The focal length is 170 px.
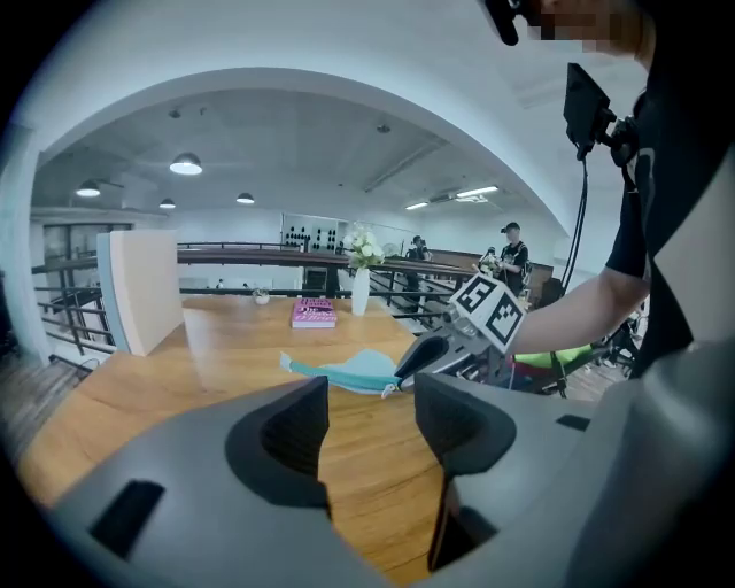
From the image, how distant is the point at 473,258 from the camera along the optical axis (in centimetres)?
440.7

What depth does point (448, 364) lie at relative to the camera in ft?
0.64

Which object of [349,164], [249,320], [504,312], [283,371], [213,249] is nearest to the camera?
[504,312]

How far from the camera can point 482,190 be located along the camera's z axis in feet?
10.63

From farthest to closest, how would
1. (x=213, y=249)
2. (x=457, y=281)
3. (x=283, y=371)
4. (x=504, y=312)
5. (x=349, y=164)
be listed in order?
(x=349, y=164) → (x=457, y=281) → (x=213, y=249) → (x=283, y=371) → (x=504, y=312)

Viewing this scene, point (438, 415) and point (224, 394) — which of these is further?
point (224, 394)

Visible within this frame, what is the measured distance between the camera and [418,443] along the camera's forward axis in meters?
0.24

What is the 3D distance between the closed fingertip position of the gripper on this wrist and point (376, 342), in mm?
472

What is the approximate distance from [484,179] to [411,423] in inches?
197.78

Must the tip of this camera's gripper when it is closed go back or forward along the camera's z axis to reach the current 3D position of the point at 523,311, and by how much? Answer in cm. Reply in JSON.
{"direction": "forward", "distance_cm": 7.0}

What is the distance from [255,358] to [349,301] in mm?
599

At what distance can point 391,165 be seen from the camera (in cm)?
367.8

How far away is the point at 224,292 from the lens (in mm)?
816

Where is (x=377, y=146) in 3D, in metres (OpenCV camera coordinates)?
(0.172, -3.008, 2.948)

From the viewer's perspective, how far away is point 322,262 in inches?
38.25

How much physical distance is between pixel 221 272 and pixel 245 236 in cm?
136.9

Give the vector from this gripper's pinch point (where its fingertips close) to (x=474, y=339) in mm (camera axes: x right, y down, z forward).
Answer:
(126, 6, 86)

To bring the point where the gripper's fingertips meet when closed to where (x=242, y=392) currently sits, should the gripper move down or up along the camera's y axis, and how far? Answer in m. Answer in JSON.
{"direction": "down", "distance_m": 0.153}

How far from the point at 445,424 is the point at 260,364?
451mm

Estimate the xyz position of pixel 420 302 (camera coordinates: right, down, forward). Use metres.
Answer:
(0.753, 0.149, 2.451)

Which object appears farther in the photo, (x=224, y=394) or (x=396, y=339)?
(x=396, y=339)

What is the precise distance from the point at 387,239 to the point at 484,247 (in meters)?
2.98

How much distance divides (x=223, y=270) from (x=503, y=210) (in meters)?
8.23

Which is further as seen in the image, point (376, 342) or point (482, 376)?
point (376, 342)

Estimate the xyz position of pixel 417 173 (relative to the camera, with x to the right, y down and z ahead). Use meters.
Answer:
(1.236, -3.023, 3.837)

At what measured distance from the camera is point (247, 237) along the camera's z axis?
466.3 cm

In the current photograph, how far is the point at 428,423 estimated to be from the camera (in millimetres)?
75
